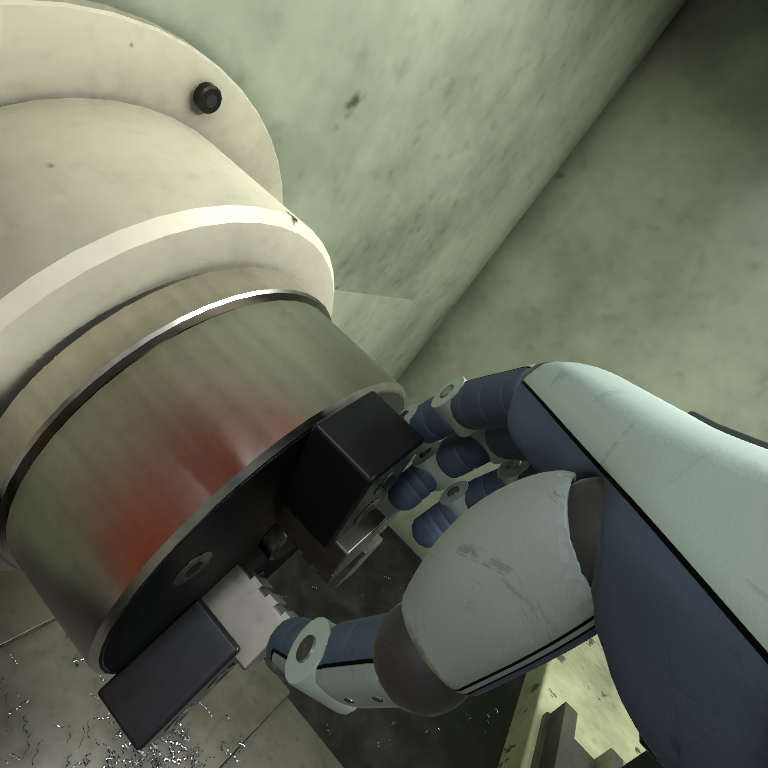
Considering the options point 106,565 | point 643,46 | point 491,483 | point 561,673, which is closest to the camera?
point 106,565

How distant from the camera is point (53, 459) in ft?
0.49

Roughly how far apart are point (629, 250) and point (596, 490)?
0.66m

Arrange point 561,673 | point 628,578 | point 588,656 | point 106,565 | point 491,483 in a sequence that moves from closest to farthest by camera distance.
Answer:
point 628,578
point 106,565
point 491,483
point 561,673
point 588,656

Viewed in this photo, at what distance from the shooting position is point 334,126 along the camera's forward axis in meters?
0.31

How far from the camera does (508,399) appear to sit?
0.415 ft

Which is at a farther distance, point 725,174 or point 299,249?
point 725,174

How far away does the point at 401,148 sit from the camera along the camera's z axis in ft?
1.22

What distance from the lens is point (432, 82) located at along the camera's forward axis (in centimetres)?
34.7

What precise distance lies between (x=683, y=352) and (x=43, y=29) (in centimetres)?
66.7

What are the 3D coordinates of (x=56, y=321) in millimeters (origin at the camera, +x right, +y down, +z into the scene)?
(-94, -18, 148)

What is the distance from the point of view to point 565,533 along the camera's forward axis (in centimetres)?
7.4

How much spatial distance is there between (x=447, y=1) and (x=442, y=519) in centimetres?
30.0

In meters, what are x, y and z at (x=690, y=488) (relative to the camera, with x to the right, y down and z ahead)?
(0.038, 0.013, 0.064)

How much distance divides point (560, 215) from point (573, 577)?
0.68m

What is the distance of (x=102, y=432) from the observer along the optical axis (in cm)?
14.7

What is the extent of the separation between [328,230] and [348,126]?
78mm

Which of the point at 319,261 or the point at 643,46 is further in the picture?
the point at 643,46

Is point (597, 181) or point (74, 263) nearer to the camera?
point (74, 263)

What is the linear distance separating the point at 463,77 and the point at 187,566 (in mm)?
366

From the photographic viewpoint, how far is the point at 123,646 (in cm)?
16.4

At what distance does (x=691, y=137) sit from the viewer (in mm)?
605

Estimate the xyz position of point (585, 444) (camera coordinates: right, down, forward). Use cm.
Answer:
(3.3, 1.0, 8.5)
